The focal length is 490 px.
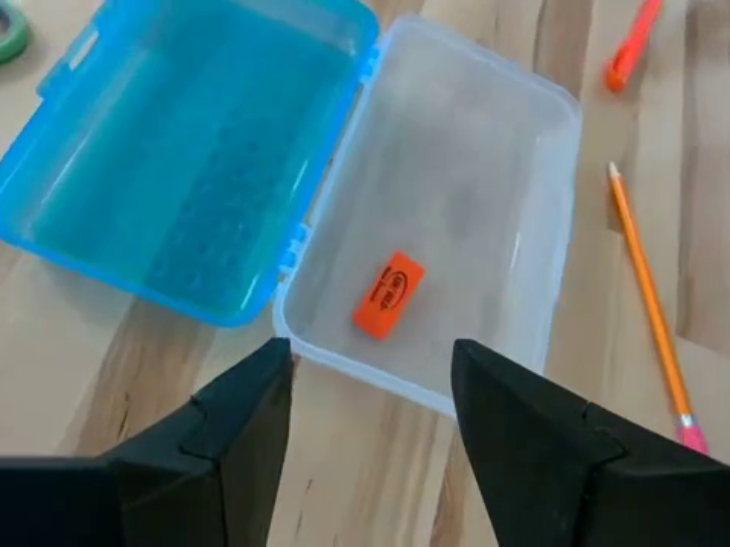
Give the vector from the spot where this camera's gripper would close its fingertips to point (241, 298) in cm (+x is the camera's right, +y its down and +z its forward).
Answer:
(-6.6, -0.8, 13.3)

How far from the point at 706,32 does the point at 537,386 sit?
1.638ft

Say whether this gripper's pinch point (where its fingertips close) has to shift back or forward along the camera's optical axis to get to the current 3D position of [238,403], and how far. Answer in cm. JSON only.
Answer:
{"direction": "back", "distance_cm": 3.7}

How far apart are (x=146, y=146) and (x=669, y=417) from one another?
0.331 metres

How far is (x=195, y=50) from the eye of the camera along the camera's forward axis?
288mm

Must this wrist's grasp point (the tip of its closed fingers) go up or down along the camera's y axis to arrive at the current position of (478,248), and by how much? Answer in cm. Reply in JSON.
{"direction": "up", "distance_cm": 3.5}

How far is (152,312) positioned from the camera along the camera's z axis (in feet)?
0.755

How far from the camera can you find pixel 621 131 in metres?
0.366

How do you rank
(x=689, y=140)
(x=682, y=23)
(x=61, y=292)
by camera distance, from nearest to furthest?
(x=61, y=292) < (x=689, y=140) < (x=682, y=23)

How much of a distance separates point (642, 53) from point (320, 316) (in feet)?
1.151

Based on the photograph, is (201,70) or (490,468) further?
(201,70)

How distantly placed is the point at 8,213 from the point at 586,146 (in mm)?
351

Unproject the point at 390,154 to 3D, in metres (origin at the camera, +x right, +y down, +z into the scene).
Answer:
(0.015, -0.072, 0.301)

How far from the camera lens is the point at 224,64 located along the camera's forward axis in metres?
0.290

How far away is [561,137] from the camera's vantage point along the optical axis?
324 mm

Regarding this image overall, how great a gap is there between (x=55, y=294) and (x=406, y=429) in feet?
0.591

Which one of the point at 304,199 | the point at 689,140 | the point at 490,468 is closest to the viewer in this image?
the point at 490,468

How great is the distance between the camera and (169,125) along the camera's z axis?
26.6 centimetres

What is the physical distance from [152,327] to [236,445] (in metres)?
0.186

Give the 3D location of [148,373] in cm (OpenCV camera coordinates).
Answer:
(-10.0, 4.6, 22.0)

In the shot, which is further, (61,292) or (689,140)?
(689,140)

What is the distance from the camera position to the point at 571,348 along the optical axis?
0.289 metres

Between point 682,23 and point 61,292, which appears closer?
point 61,292

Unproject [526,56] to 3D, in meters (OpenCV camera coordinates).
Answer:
(0.118, -0.158, 0.367)

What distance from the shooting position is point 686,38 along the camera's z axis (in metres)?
0.430

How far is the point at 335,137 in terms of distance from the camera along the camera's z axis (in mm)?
289

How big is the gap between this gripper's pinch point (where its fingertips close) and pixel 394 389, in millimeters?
134
